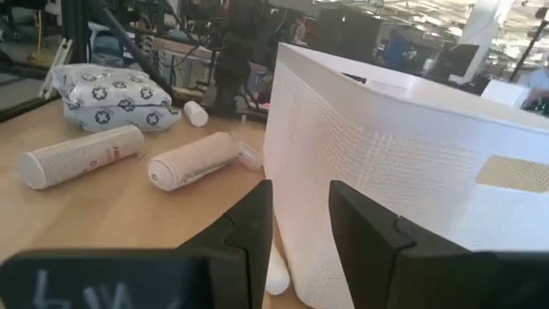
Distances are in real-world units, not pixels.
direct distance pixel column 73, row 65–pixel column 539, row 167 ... 66.1 centimeters.
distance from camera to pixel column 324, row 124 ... 23.5 centimeters.
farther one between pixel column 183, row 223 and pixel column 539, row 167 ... Pixel column 183, row 223.
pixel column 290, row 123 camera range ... 35.0 centimeters.
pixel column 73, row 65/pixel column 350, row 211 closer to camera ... Pixel column 350, row 211.
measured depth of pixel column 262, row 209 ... 8.3 centimeters.
